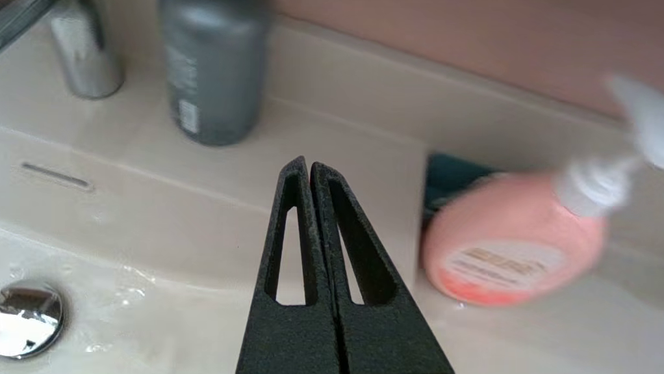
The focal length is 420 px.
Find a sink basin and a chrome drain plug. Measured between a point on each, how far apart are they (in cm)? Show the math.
Sink basin: pixel (138, 230), depth ≈ 36.8 cm
Chrome drain plug: pixel (21, 319), depth ≈ 36.3 cm
Offset in the image plane ≈ 12.8 cm
Depth offset = 36.8 - 36.3 = 0.5 cm
Total distance = √(offset in the image plane² + depth offset²) = √(12.8² + 0.5²) = 12.8 cm
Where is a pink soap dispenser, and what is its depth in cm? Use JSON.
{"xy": [514, 237], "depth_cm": 27.4}
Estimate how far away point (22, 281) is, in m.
0.38
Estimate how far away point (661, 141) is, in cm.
19.5
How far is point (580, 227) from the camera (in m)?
0.25
